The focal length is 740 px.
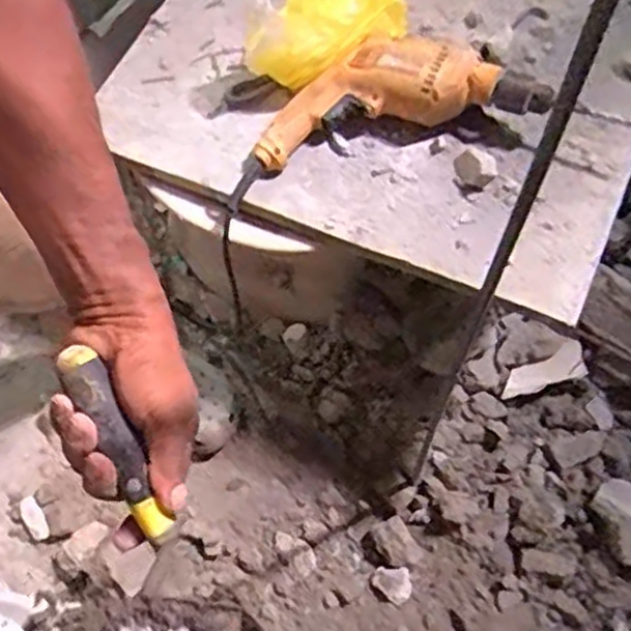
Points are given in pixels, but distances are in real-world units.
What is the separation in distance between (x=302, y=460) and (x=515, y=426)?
303 mm

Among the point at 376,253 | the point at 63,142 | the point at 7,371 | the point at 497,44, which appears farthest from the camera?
the point at 7,371

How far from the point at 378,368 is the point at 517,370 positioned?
190mm

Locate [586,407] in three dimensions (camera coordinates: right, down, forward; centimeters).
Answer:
(37.5, 13.0, 104.8)

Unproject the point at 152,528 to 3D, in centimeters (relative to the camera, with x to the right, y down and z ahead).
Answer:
(-10.1, 13.2, 44.6)

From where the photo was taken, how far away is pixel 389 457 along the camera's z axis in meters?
1.024

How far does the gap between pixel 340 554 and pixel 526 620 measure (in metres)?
0.245

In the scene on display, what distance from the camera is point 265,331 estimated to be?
1.119 m

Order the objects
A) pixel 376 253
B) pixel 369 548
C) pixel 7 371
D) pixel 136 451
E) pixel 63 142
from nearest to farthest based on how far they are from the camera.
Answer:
pixel 63 142 → pixel 136 451 → pixel 376 253 → pixel 369 548 → pixel 7 371

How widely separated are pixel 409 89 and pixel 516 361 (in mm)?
421

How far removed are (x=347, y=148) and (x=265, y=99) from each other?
11.2 cm

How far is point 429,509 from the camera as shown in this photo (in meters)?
0.996

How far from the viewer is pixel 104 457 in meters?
0.431

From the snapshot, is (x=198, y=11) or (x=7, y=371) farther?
(x=7, y=371)

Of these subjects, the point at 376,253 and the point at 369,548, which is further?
the point at 369,548

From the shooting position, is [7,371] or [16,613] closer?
[16,613]

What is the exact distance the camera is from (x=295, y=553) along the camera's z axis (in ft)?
3.269

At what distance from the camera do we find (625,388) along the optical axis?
105.0 centimetres

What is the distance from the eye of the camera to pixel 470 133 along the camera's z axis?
83.0 centimetres

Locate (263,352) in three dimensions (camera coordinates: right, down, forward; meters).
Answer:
(-0.080, 0.058, 1.113)

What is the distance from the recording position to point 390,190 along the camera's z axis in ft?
2.716

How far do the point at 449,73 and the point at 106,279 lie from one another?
0.511 m

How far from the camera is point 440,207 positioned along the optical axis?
2.674 feet
